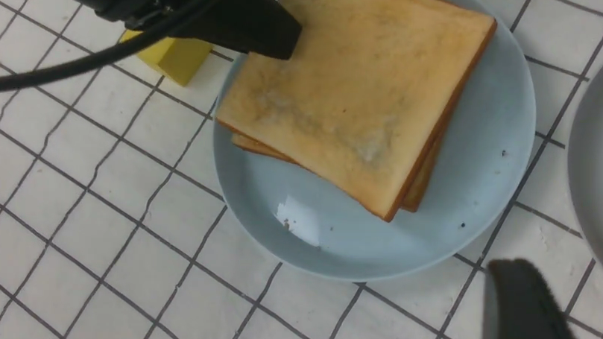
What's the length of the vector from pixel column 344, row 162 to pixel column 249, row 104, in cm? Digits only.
6.7
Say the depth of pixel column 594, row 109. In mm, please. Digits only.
351
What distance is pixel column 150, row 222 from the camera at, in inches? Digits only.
17.2
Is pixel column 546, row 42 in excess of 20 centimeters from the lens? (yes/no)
Yes.
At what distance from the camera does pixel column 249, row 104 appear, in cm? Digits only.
38.3
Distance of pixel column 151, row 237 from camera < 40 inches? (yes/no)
Yes.
